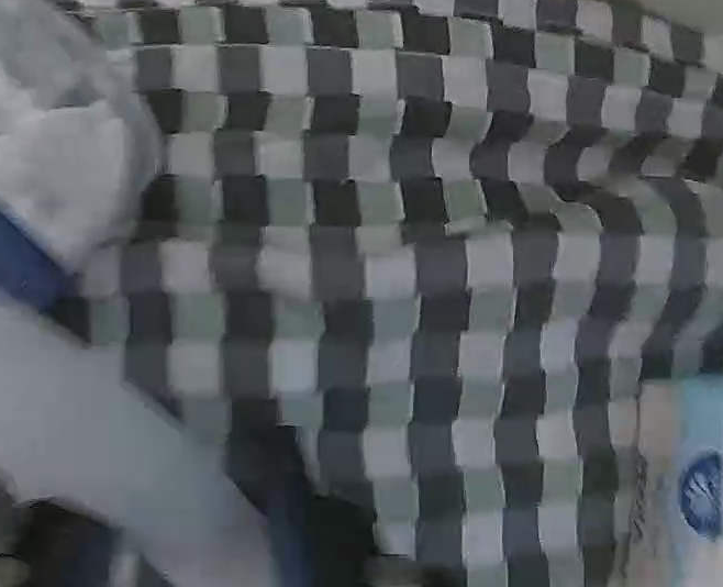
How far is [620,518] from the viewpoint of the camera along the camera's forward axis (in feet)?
0.47

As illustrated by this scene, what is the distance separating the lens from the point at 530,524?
13.8cm

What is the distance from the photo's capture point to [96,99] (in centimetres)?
12.7

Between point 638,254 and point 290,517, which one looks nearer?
point 290,517

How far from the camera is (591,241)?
13.9 centimetres

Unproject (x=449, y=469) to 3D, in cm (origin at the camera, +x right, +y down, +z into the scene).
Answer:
(1.9, 3.5, 13.5)

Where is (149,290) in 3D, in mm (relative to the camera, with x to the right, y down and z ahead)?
(-42, 0, 131)

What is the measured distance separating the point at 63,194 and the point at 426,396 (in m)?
0.08

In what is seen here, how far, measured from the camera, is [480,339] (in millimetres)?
136

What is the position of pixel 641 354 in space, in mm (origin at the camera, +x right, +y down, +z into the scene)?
(65, 14, 145)

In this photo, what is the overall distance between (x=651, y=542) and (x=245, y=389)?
0.321 ft

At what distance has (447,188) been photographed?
0.14 metres

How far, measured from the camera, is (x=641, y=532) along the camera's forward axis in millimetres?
141

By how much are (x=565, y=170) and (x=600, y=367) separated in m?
0.04

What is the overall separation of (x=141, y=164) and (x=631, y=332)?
11.0cm

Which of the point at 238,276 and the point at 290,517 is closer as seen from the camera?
the point at 290,517

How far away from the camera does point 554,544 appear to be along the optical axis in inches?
5.45

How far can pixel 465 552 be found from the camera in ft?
0.44

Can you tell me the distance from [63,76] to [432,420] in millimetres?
104

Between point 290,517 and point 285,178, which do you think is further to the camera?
point 285,178

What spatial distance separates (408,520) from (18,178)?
10.5cm
